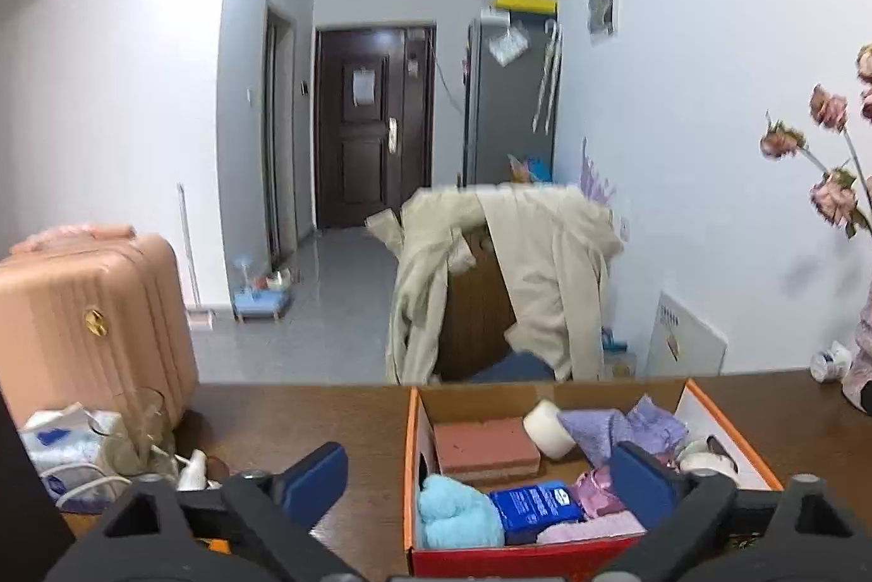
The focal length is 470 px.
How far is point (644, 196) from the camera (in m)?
1.636
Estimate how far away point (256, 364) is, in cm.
211.6
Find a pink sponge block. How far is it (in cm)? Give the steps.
Position in the image: (474, 451)
Edge pixels: (436, 454), (535, 446)
Apparent size = sqrt((535 - 436)^2 + (454 - 446)^2) = 99 px
Real size ≈ 9.9 cm
Depth = focal length * real size / apparent size = 470 * 9.9 / 99 = 47.0 cm
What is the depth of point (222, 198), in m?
2.313
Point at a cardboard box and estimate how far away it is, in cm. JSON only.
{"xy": [445, 402], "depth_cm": 50.9}
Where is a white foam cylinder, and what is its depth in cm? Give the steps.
Position in the image: (547, 434)
Edge pixels: (533, 409), (567, 452)
Apparent size = sqrt((567 - 533)^2 + (452 - 409)^2) = 55 px
Real size ≈ 5.8 cm
Depth = focal length * real size / apparent size = 470 * 5.8 / 55 = 49.6 cm
